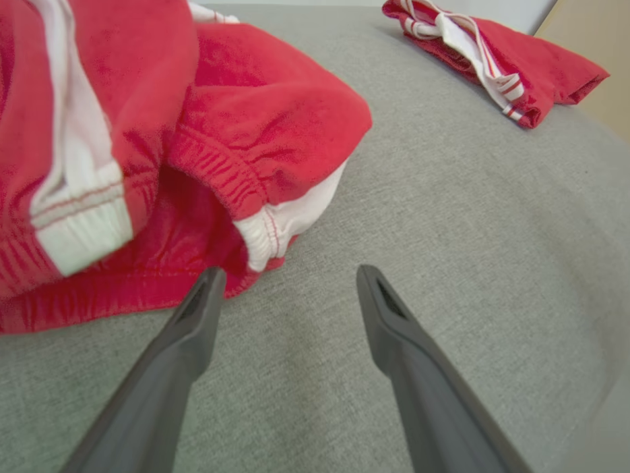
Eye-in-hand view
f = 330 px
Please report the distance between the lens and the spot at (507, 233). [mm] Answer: 218 mm
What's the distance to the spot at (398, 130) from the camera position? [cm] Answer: 25.0 cm
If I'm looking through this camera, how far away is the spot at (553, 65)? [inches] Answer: 14.1 in
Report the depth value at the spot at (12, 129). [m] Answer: 0.074 m
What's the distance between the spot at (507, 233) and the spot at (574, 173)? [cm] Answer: 13.7 cm
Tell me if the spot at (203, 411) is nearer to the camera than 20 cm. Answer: Yes
